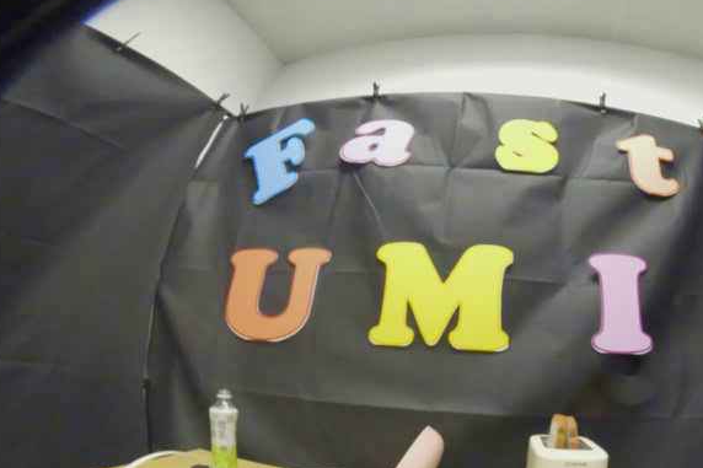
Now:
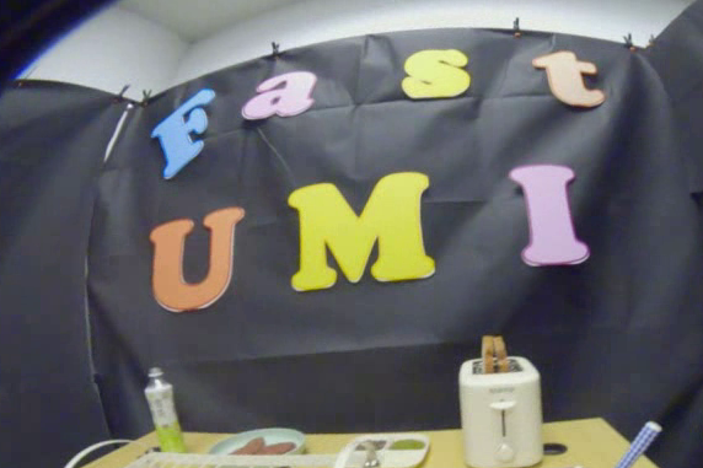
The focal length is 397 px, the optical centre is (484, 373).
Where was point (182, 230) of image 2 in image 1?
[265, 259]
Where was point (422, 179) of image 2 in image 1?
[506, 255]
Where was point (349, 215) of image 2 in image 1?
[434, 279]
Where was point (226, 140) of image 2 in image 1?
[321, 178]
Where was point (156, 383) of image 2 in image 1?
[223, 405]
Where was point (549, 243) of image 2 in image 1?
[618, 333]
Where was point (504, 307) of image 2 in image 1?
[569, 389]
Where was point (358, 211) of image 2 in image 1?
[443, 277]
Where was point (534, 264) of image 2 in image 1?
[601, 351]
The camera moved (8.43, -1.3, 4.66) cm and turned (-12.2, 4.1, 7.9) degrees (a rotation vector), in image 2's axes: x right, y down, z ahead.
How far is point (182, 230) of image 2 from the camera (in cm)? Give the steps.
Same point in image 1: (265, 259)
Lens distortion: too large to triangulate
Estimated depth ~ 76.3 cm
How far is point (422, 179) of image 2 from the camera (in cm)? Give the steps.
Same point in image 1: (506, 255)
Lens distortion: too large to triangulate
Estimated depth ~ 85.4 cm
